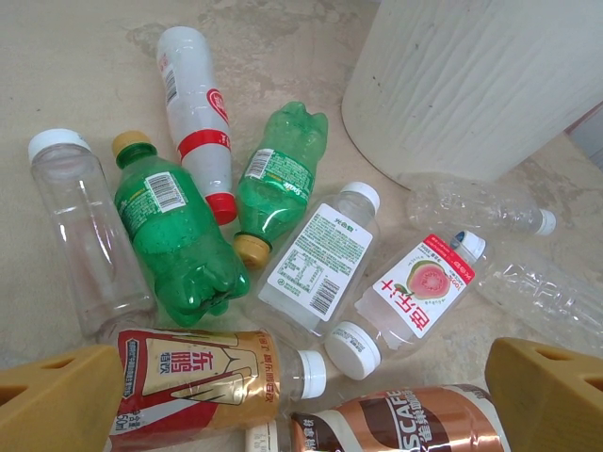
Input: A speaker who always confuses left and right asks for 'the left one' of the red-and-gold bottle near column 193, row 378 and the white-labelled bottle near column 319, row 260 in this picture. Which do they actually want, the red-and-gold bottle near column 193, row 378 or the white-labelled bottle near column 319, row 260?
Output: The white-labelled bottle.
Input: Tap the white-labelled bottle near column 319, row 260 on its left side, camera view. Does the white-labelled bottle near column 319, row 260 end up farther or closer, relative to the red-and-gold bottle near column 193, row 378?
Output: Farther.
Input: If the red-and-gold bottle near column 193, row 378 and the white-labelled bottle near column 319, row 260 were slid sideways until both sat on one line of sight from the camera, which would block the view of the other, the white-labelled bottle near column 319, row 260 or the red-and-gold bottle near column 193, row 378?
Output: The red-and-gold bottle.
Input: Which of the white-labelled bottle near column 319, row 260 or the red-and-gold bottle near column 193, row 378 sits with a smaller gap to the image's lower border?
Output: The red-and-gold bottle.
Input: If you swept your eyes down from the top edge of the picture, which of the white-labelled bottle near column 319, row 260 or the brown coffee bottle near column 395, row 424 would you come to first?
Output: The white-labelled bottle.
